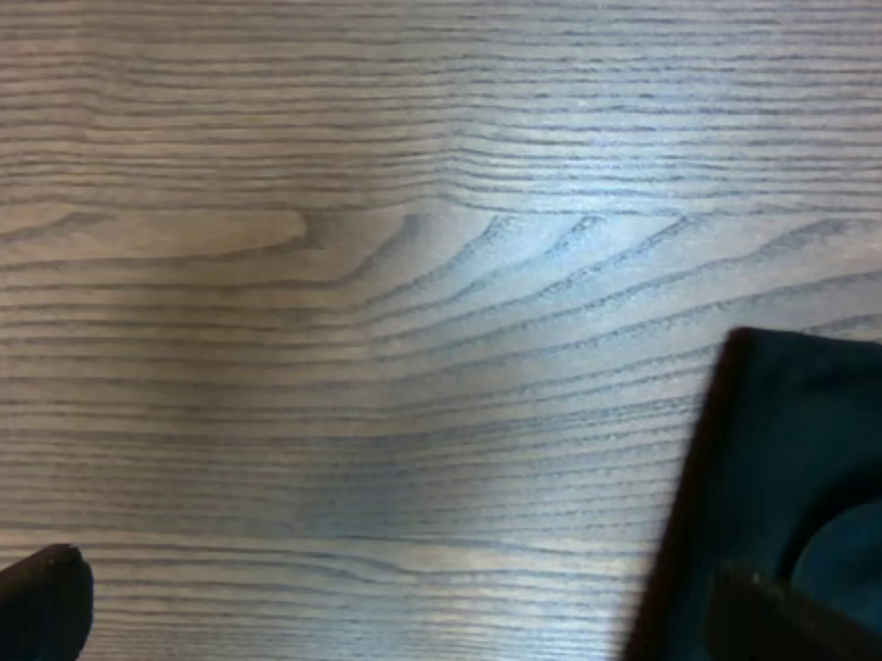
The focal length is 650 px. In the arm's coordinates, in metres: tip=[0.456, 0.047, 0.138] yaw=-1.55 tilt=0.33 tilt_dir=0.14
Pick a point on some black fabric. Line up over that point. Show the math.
Black fabric: pixel (851, 433)
Where the gripper would land: (415, 396)
Gap right in the image ≈ 0.155 m
Gap up in the image ≈ -0.010 m
Image right, in the arm's axes = (cos(yaw), sin(yaw)) = (cos(-1.55), sin(-1.55)) = (0.021, -1.000)
Image up, in the arm's axes = (-sin(yaw), cos(yaw)) = (1.000, 0.021)
Move = gap right * image right + gap up * image up = 0.155 * (0.021, -1.000) + (-0.010) * (1.000, 0.021) = (-0.007, -0.155) m
New position = tip + move = (0.456, 0.047) + (-0.007, -0.155) = (0.449, -0.108) m
Distance to move = sqrt((-0.007)^2 + (-0.155)^2) = 0.155 m
Lined up before moving (within 0.02 m)? 0.155 >= 0.02, so no
